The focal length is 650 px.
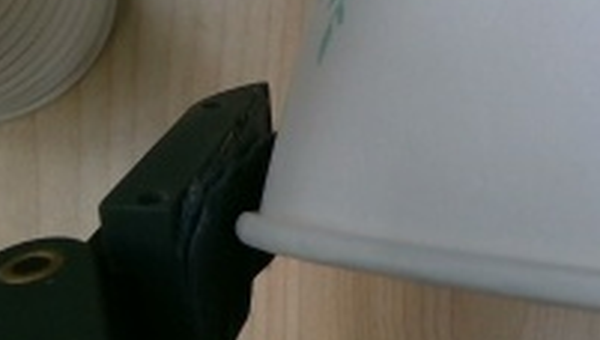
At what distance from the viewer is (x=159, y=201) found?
0.233 ft

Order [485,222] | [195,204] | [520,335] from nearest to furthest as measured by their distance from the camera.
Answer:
[485,222] < [195,204] < [520,335]

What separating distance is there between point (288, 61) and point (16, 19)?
0.219ft

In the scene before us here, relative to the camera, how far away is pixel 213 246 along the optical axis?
0.08 metres

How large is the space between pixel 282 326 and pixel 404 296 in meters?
0.03

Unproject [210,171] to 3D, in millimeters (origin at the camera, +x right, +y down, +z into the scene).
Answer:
(-10, 0, 76)

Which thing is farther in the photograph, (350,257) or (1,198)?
(1,198)

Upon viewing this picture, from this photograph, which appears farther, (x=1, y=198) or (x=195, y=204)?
(x=1, y=198)

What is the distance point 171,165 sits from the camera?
0.250 ft

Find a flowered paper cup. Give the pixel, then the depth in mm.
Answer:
(550, 61), 51 mm

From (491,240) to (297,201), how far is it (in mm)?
20

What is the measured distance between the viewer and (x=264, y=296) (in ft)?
0.59

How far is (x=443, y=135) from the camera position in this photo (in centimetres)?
5.3

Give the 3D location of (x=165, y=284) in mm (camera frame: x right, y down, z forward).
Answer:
(-14, 12, 73)

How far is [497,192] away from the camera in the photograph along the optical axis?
50mm

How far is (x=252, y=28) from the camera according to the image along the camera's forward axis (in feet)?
0.60

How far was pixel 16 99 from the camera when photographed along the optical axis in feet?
0.56

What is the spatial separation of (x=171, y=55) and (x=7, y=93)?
40 mm
